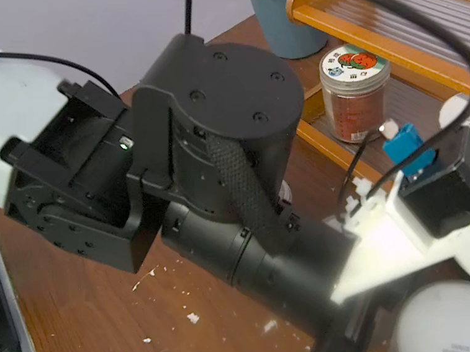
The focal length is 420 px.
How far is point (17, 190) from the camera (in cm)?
21.3
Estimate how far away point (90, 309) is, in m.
0.472
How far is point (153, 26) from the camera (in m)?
0.773
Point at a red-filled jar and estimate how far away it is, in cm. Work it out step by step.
Location: (355, 74)
Edges: (323, 93), (385, 93)
Apparent size = 385 - 323 = 62 px
Real size ≈ 7.3 cm
Distance = focal length · real size / apparent size = 420 · 7.3 / 62 = 49.5 cm
